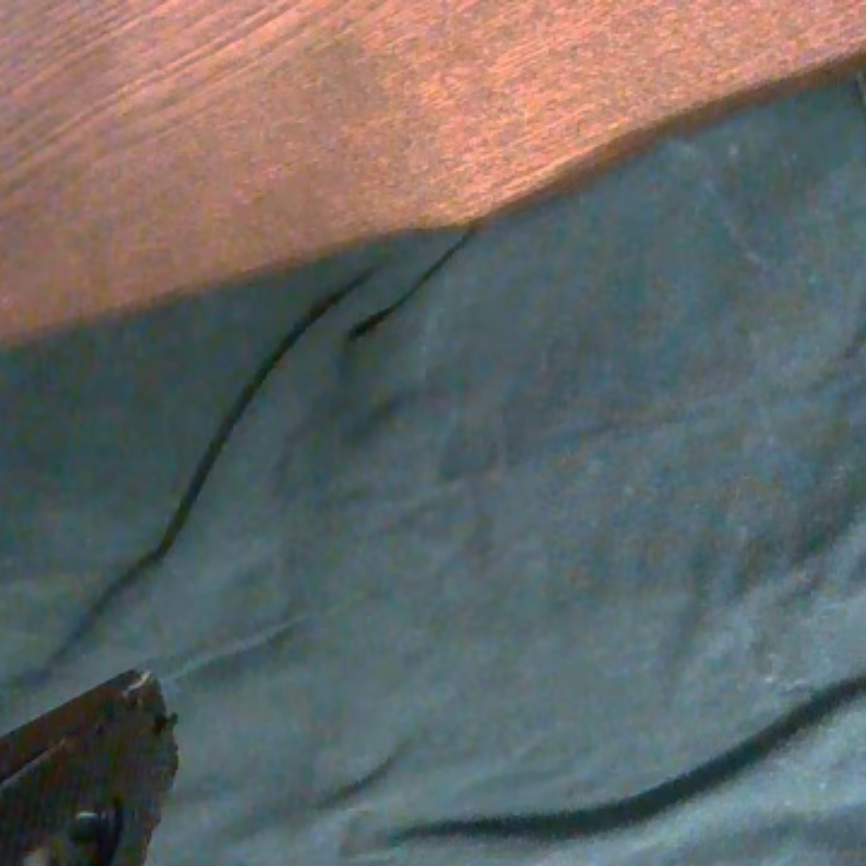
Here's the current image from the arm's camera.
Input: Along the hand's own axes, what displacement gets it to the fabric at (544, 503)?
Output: 0.2 cm to the right / 5.1 cm down / 14.0 cm forward
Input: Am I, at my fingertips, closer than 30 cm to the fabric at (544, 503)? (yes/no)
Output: Yes
